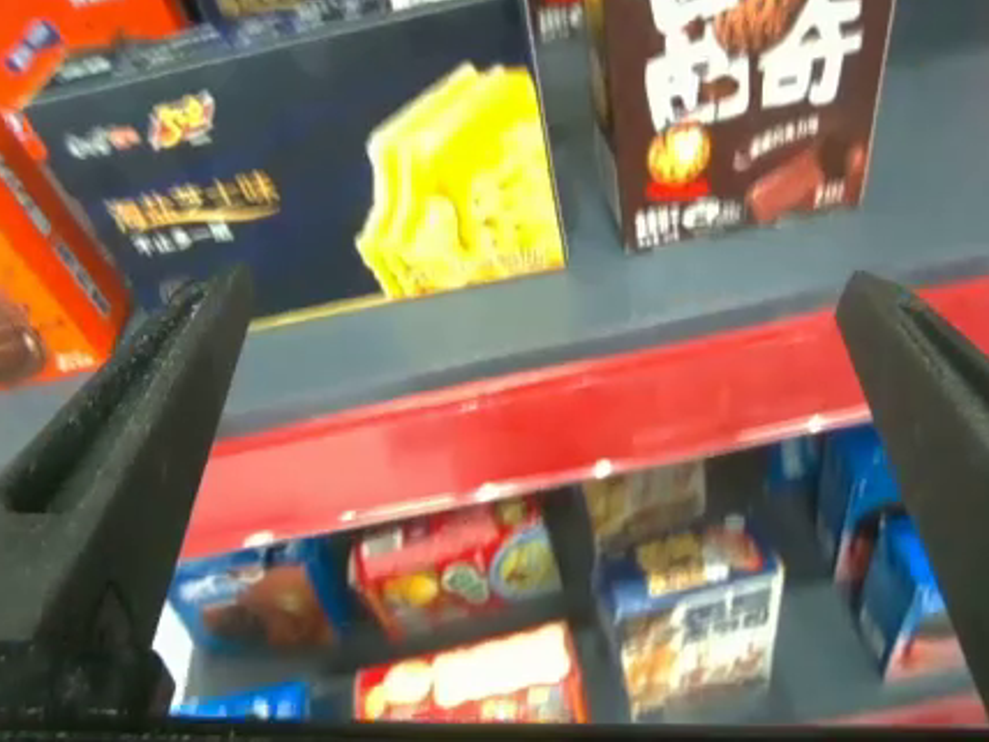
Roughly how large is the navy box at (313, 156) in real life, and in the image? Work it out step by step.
Actual size ≈ 16.1 cm
Edges: (76, 203), (539, 112)
Size in the image = √((539 − 76)² + (203 − 112)²) = 472 px
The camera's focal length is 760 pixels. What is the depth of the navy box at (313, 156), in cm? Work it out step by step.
Distance from the camera = focal length × actual size / size in the image = 760 × 16.1 / 472 = 25.9 cm
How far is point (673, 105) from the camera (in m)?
0.247
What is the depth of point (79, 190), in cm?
25.6
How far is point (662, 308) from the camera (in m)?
0.266
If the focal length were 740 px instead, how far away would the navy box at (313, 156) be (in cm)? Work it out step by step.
Distance from the camera = focal length × actual size / size in the image = 740 × 16.1 / 472 = 25.2 cm
